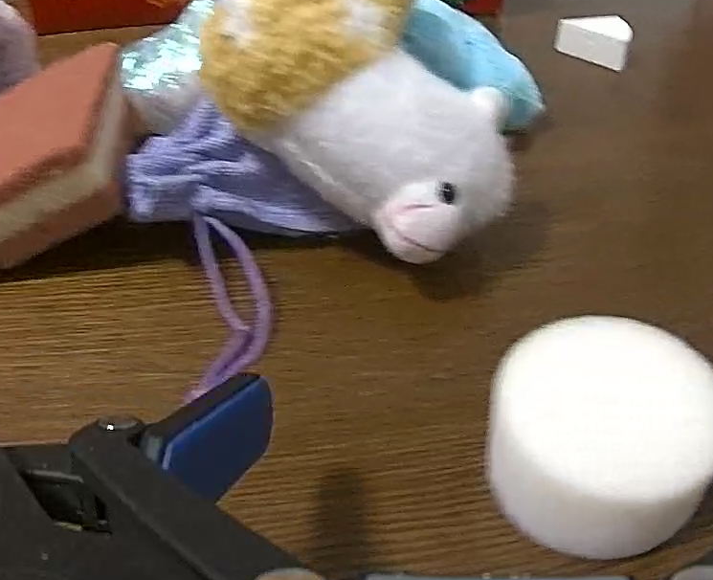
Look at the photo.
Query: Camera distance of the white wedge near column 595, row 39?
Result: roughly 380 millimetres
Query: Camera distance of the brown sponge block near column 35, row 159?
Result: roughly 220 millimetres
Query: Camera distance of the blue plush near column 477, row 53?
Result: roughly 301 millimetres
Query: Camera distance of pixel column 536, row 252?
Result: roughly 256 millimetres
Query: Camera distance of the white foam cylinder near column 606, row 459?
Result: roughly 147 millimetres
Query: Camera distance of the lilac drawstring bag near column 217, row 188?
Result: roughly 246 millimetres
